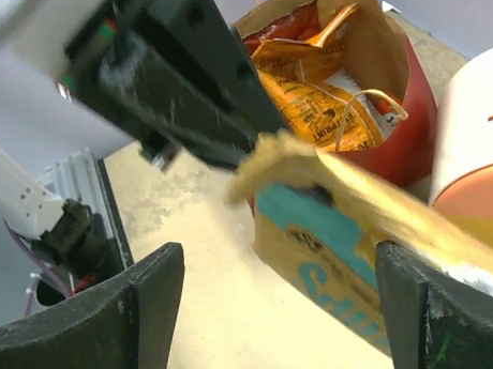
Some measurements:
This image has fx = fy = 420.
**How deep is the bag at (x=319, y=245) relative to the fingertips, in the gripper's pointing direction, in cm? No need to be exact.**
6 cm.

